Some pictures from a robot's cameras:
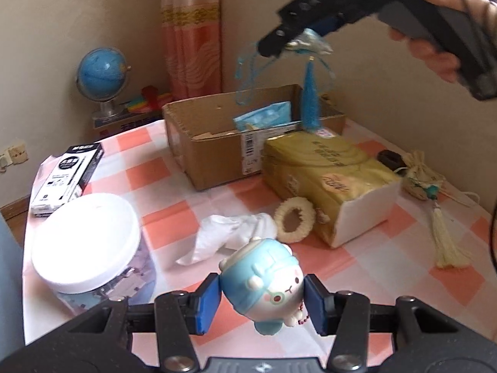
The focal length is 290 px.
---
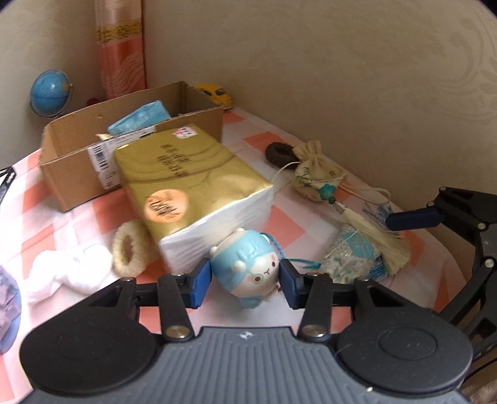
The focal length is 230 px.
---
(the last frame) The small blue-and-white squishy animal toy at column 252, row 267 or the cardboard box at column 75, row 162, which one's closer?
the small blue-and-white squishy animal toy
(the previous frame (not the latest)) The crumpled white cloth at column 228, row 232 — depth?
252 millimeters
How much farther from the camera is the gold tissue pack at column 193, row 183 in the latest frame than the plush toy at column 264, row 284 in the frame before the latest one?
26 millimeters
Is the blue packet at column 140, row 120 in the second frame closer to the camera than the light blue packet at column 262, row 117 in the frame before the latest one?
yes
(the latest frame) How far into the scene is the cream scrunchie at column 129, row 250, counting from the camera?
176 millimeters
